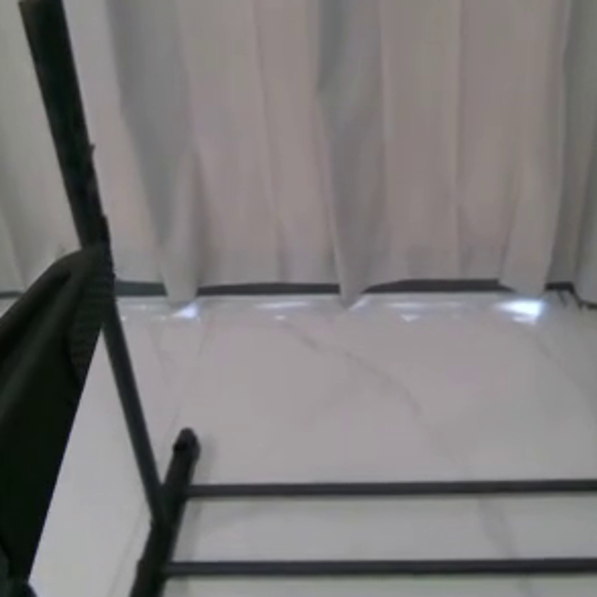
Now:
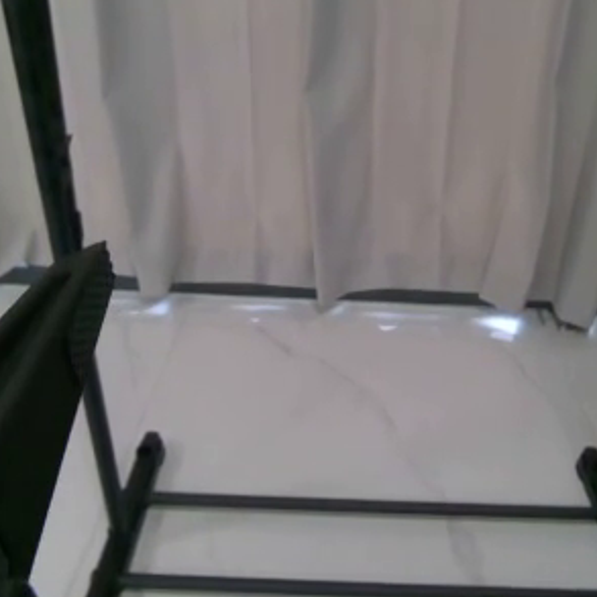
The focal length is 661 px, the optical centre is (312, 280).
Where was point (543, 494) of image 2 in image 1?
[571, 468]
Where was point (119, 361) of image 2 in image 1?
[151, 364]
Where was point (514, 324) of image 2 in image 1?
[536, 307]
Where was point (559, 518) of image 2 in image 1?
[588, 491]
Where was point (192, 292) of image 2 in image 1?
[218, 294]
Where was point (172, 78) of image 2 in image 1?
[186, 87]
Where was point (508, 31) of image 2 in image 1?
[511, 19]
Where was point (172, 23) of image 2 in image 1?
[183, 34]
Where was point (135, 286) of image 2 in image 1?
[162, 291]
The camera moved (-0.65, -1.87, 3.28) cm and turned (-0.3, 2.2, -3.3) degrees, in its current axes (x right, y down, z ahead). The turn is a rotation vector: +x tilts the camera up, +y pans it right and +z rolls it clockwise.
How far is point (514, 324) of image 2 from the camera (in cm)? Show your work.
Match in image 1: (536, 307)
Lens distortion: small
Corrected for the turn = (536, 307) rotated by (0.3, -2.2, 3.3) degrees = (506, 315)
Shift in y = 315 - 324 = -9 px, too small to triangulate
Depth ~ 147.0 cm
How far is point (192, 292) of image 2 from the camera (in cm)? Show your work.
Match in image 1: (218, 294)
Lens distortion: small
Corrected for the turn = (218, 294) rotated by (0.3, -2.2, 3.3) degrees = (191, 284)
Shift in y = 284 - 292 = -8 px, too small to triangulate
Depth ~ 154.4 cm
